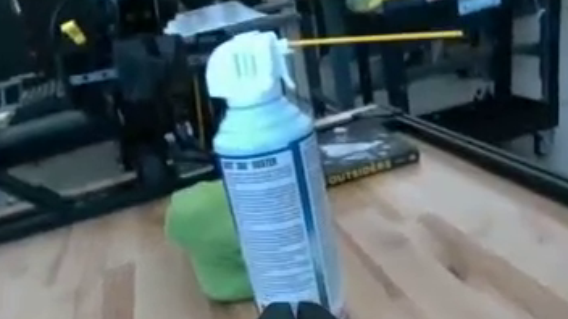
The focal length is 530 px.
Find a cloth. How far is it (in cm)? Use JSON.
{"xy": [197, 219], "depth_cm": 45.7}
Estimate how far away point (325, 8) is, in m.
2.755
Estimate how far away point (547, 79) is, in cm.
277.8
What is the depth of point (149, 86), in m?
0.520
